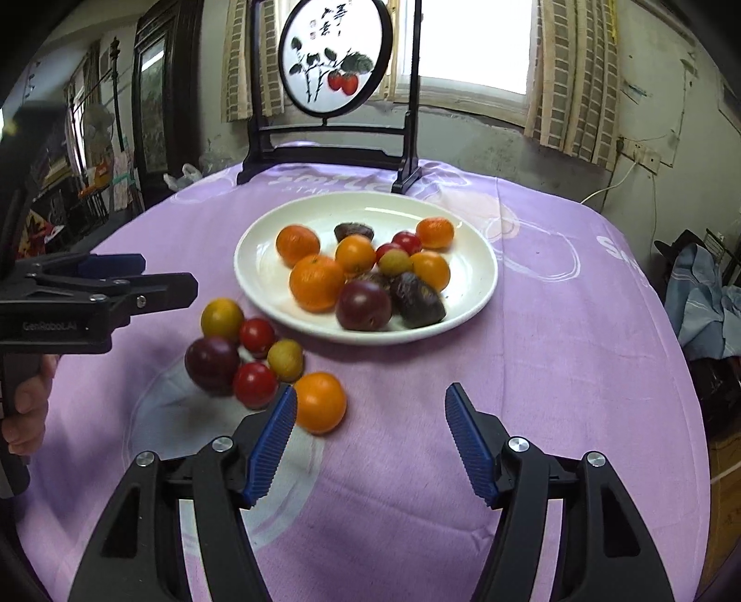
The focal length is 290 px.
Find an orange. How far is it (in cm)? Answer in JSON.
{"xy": [321, 402], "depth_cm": 15.0}
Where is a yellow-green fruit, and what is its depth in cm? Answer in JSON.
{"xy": [222, 318], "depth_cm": 19.2}
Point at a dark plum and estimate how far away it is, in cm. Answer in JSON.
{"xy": [212, 364], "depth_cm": 16.0}
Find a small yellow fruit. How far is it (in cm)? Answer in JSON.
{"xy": [285, 359], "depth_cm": 18.0}
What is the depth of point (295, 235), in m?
0.254
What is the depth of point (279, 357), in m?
0.180
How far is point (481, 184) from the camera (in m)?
0.467
